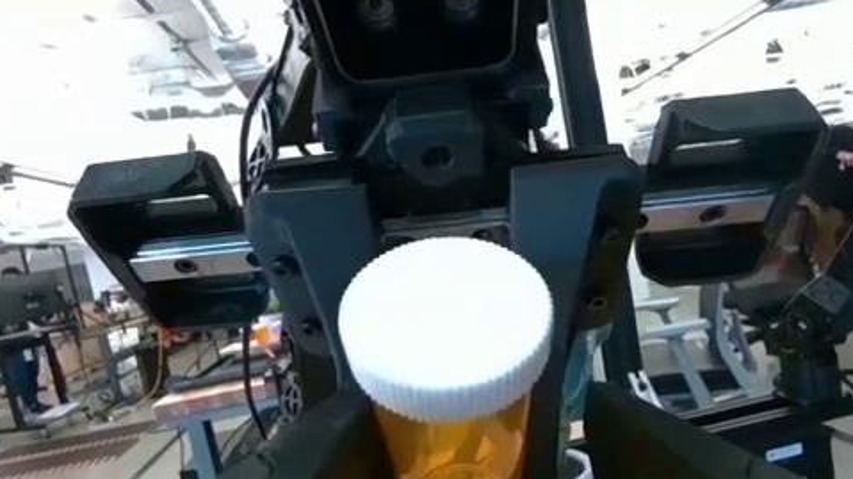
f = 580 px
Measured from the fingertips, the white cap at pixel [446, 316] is 3.5cm away.
